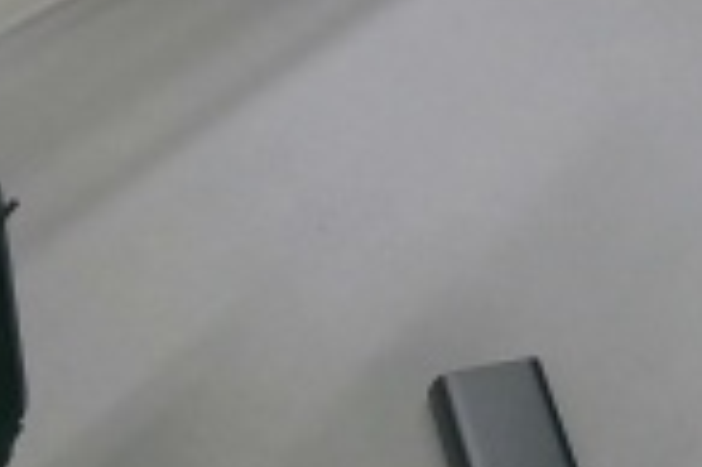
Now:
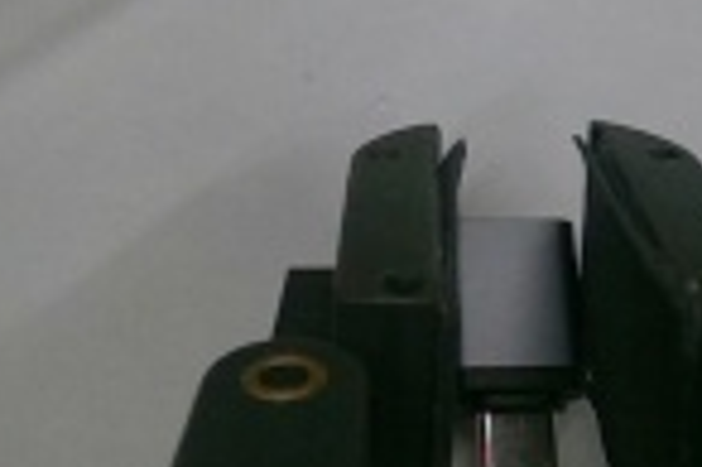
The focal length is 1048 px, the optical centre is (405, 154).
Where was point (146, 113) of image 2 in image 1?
[182, 264]
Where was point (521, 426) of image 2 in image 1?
out of view
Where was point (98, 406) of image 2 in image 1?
out of view
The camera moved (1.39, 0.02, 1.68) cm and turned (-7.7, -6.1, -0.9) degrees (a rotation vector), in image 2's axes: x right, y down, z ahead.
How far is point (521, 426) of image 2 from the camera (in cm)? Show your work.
In image 1: out of view, so can't triangulate
Depth by eye ≈ 9.3 cm
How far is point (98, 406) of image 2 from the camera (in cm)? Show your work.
In image 1: out of view, so can't triangulate
Depth by eye ≈ 10.7 cm
